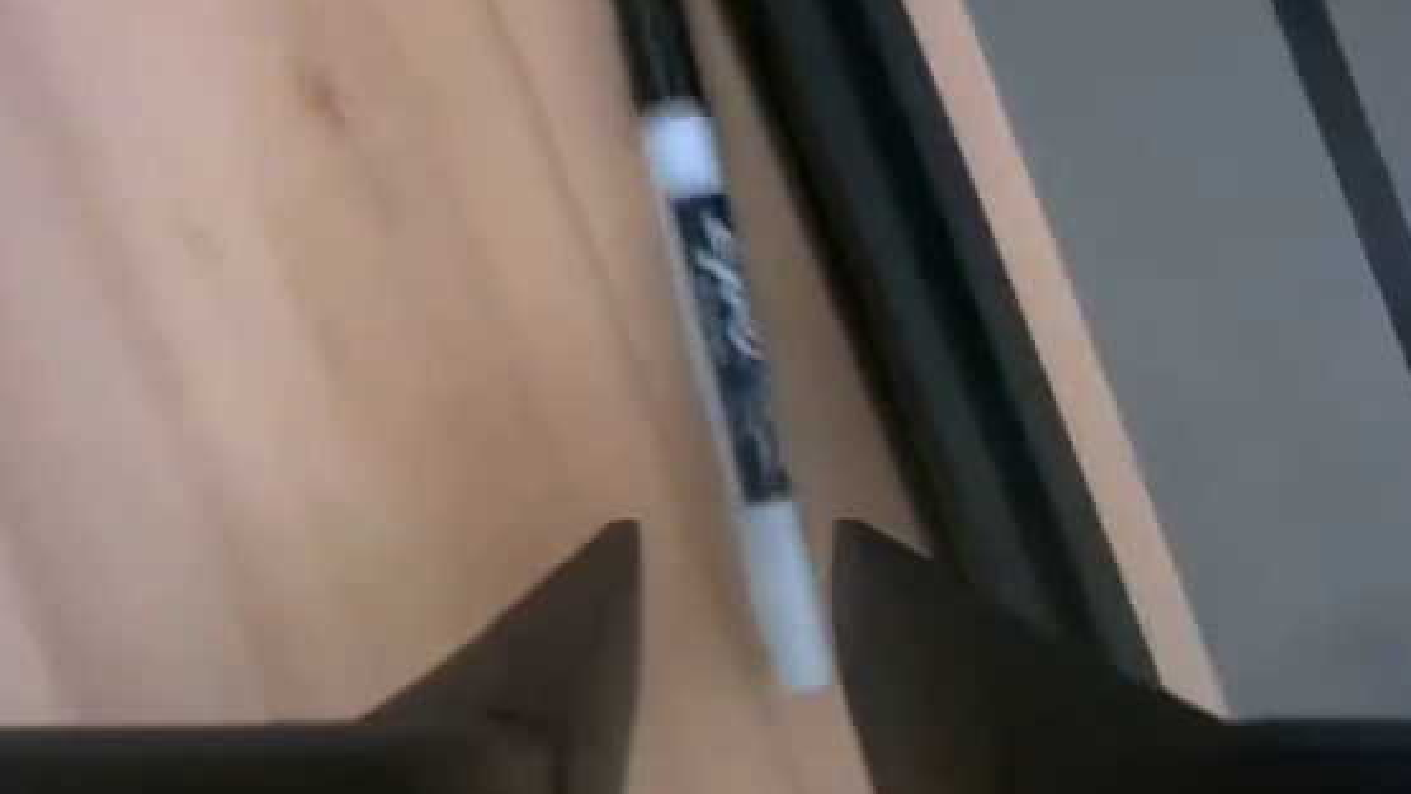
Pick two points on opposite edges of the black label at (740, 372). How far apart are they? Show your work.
Physical size ≈ 4.6 cm
Edge pixels: (697, 199), (772, 499)
Size in pixels = √((772 - 697)² + (499 - 199)²) = 309 px
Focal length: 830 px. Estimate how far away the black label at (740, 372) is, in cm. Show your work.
Distance from the camera = focal length × physical size / size in pixels = 830 × 4.6 / 309 = 12.4 cm
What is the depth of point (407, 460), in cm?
12.8
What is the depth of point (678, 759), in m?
0.133
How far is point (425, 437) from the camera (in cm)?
12.8
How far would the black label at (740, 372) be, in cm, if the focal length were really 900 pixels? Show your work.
Distance from the camera = focal length × physical size / size in pixels = 900 × 4.6 / 309 = 13.4 cm
